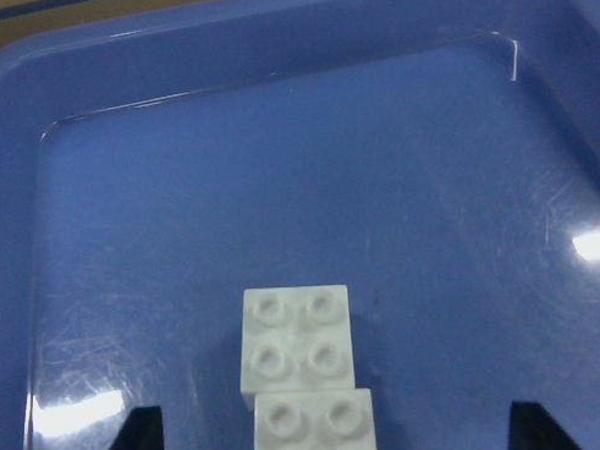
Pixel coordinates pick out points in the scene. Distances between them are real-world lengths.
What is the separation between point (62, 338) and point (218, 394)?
0.190 feet

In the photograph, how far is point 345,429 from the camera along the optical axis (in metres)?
0.151

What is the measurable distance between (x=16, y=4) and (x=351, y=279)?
0.248 metres

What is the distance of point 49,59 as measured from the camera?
231 millimetres

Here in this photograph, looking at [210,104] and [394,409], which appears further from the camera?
[210,104]

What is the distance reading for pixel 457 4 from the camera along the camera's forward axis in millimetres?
251

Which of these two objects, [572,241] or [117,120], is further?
[117,120]

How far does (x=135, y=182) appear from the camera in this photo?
8.94 inches

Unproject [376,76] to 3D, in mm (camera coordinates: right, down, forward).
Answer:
(35, -67, 252)

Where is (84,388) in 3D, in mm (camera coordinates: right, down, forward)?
(-69, 52, 181)

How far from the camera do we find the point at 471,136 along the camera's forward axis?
0.752 feet

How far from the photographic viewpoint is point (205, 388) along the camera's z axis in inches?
7.05

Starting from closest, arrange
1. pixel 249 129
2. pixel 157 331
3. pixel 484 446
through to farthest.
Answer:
pixel 484 446 → pixel 157 331 → pixel 249 129

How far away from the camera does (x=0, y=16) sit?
30.0 centimetres

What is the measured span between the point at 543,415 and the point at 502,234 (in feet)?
0.261

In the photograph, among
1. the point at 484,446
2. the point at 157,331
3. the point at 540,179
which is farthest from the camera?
the point at 540,179

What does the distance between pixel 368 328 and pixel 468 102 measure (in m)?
0.113

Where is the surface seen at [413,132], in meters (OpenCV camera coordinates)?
(0.047, -0.038, 0.232)

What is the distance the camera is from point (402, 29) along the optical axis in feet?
0.831

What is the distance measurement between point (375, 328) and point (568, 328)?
0.061m

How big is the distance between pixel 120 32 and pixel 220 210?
0.290ft

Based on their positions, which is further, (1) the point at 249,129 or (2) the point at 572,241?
(1) the point at 249,129

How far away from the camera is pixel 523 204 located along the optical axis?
209 millimetres
